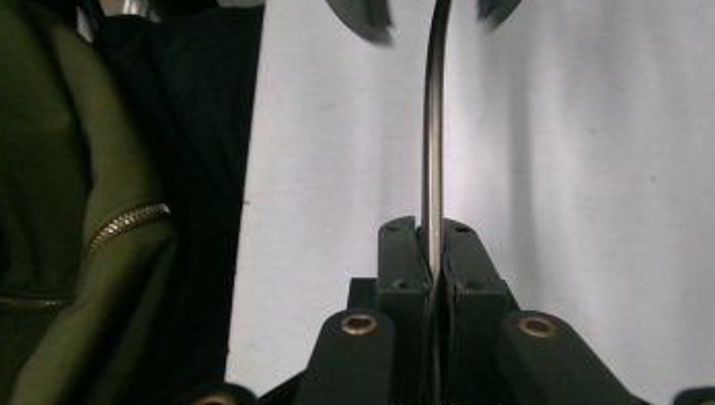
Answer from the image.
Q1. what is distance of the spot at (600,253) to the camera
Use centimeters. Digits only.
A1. 11.7

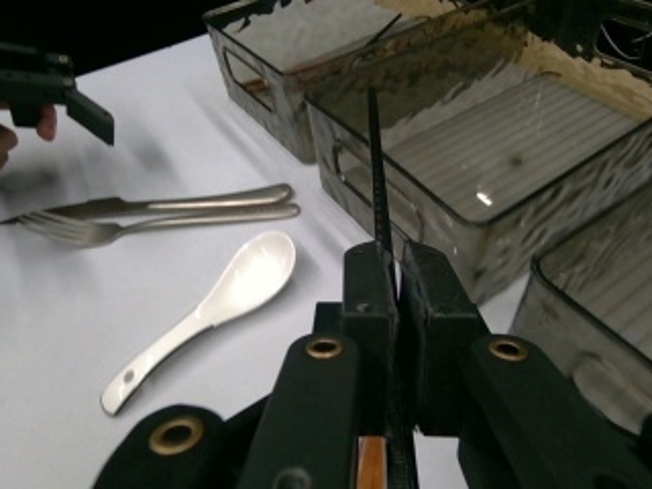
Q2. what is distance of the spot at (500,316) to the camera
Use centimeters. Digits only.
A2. 24.0

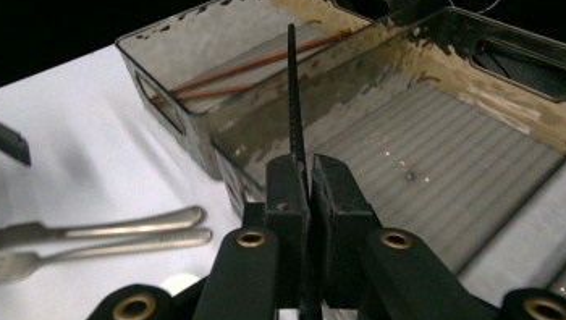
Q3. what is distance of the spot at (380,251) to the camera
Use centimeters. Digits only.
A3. 6.7

